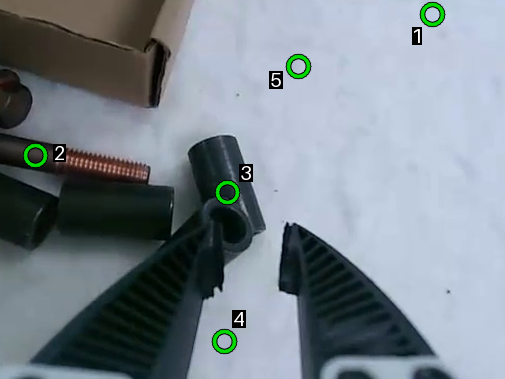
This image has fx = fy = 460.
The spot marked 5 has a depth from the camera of 7.7 in.
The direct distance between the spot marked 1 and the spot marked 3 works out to 5.5 in.
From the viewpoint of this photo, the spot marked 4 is 6.3 in away.
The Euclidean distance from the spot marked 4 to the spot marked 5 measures 4.5 in.
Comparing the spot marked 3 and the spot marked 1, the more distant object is the spot marked 1.
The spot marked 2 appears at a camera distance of 5.9 in.
